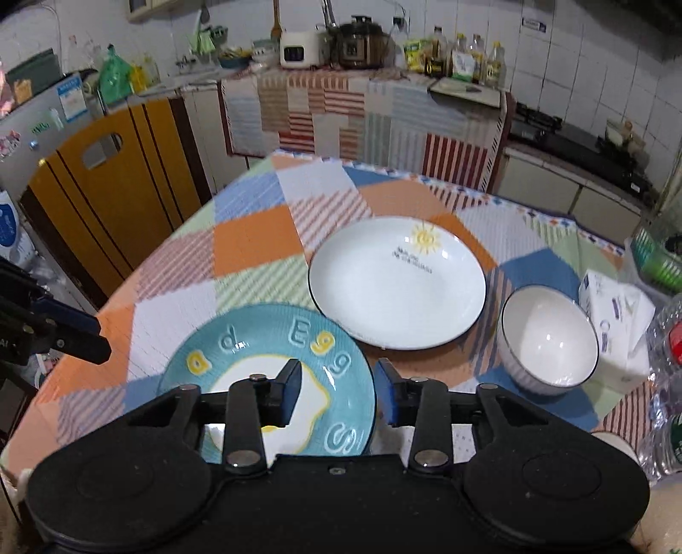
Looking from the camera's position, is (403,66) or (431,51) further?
(403,66)

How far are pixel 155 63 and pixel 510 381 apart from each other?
2.619 meters

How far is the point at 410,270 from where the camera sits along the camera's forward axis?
0.380 metres

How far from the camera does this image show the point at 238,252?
16.77 inches

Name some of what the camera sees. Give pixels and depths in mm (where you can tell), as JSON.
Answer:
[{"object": "bowl", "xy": [550, 341], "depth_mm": 289}, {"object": "kitchen counter", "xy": [341, 77], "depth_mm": 1071}, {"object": "teal plate", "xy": [272, 362], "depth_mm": 292}, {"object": "tissue pack", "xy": [618, 324]}, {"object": "yellow chair", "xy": [114, 192], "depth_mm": 495}, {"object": "white plate", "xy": [397, 281], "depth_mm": 370}]

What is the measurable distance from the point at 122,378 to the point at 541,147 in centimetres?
137.9

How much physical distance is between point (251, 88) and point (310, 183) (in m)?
1.105

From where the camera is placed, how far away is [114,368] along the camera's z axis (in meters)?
0.308

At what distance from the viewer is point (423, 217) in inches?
18.06

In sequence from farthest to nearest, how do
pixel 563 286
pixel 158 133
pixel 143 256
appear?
pixel 143 256
pixel 158 133
pixel 563 286

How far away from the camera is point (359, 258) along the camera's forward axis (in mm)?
391

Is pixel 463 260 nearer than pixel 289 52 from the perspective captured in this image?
Yes

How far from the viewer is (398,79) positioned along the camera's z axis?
3.448 feet

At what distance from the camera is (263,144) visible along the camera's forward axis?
1.449m

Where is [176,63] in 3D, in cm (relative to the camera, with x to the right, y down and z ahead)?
(-117.7, -170.5, 163.3)

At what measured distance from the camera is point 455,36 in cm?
99.8

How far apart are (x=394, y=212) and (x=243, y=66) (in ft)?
5.157

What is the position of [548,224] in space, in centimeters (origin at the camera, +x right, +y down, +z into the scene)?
(36.1, -12.4, 44.9)
